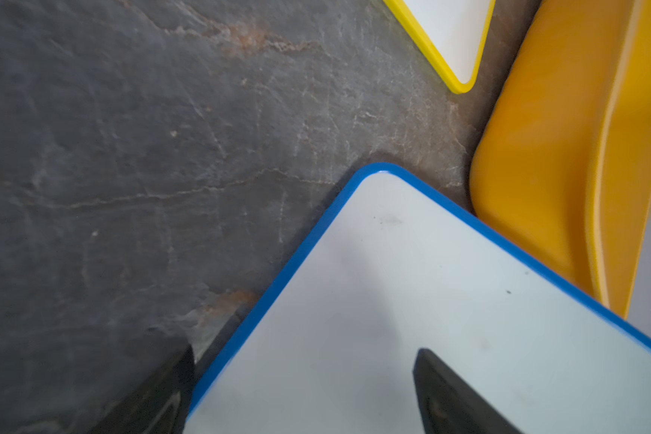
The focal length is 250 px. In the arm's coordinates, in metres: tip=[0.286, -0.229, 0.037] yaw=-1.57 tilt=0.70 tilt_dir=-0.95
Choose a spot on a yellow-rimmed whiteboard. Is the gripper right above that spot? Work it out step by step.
Yellow-rimmed whiteboard: at (446, 25)
Spot straight below the gripper: (270, 340)
Error right in the picture ≈ 0.128 m
Error up in the picture ≈ 0.162 m
Picture right, in the arm's axes = (cos(yaw), sin(yaw)) = (cos(-1.57), sin(-1.57)) = (0.001, -1.000)
Picture up, in the arm's axes = (-sin(yaw), cos(yaw)) = (1.000, 0.001)
Move = error right × picture right + error up × picture up = 0.128 × (0.001, -1.000) + 0.162 × (1.000, 0.001) = (0.162, -0.128) m
New position = tip + move = (0.286, -0.229) + (0.162, -0.128) = (0.448, -0.357) m
Length of the move = √(0.162² + (-0.128)²) = 0.206 m
Lined up (within 0.02 m)? 0.206 ≥ 0.02, so no
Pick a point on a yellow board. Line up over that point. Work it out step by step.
Yellow board: at (459, 86)
Spot straight below the gripper: (270, 340)
Error right in the picture ≈ 0.146 m
Error up in the picture ≈ 0.130 m
Picture right, in the arm's axes = (cos(yaw), sin(yaw)) = (cos(-1.57), sin(-1.57)) = (0.001, -1.000)
Picture up, in the arm's axes = (-sin(yaw), cos(yaw)) = (1.000, 0.001)
Move = error right × picture right + error up × picture up = 0.146 × (0.001, -1.000) + 0.130 × (1.000, 0.001) = (0.130, -0.146) m
New position = tip + move = (0.286, -0.229) + (0.130, -0.146) = (0.416, -0.375) m
Length of the move = √(0.130² + (-0.146)²) = 0.195 m
Already lined up (within 0.02 m)? 0.195 ≥ 0.02, so no
